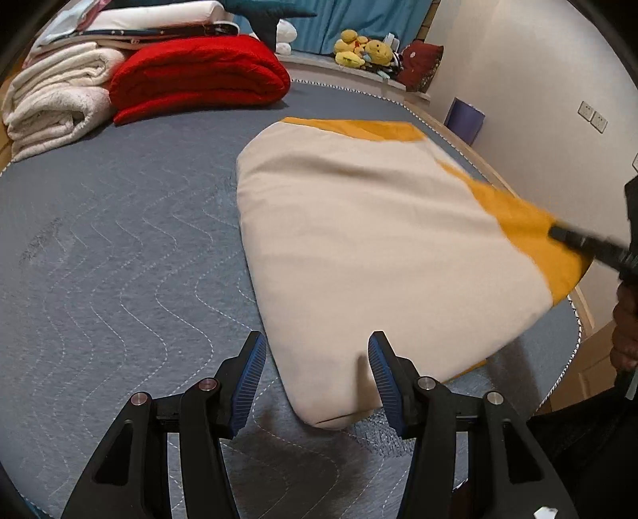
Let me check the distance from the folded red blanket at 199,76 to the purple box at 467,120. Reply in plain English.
The Euclidean distance from the folded red blanket at 199,76 to the purple box at 467,120 measures 1283 mm.

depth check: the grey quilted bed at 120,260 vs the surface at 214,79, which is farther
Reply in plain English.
Out of the grey quilted bed at 120,260 and the surface at 214,79, the one further from the camera is the surface at 214,79.

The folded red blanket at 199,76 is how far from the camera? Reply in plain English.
The distance between the lens and the folded red blanket at 199,76 is 449 mm.

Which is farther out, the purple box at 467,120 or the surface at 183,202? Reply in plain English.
Of the purple box at 467,120 and the surface at 183,202, the more remote from the camera is the purple box at 467,120.

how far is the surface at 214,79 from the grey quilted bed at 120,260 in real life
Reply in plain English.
A string stretched from the grey quilted bed at 120,260 to the surface at 214,79 would measure 568 mm.

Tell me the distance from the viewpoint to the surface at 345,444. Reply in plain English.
The surface at 345,444 sits 194 mm from the camera.

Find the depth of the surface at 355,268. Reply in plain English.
The surface at 355,268 lies at roughly 188 mm from the camera.

